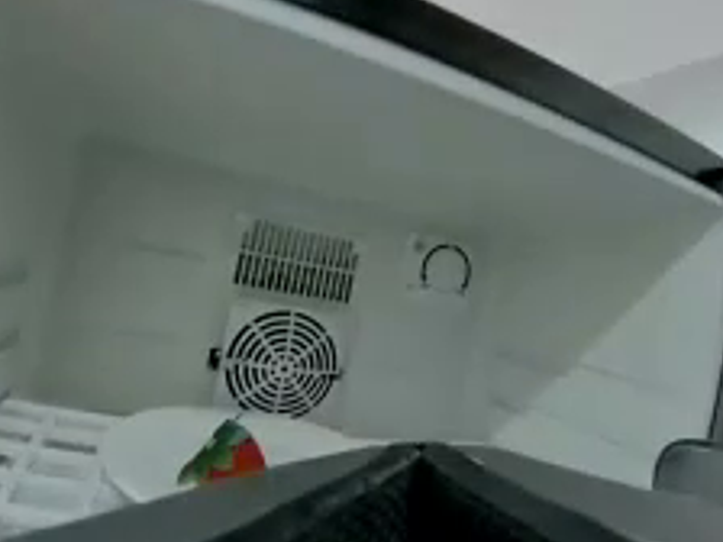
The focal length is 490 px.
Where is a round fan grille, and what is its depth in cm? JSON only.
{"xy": [279, 366], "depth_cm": 31.6}
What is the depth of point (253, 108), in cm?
20.0
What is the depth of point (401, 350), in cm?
37.3
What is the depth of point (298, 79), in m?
0.168
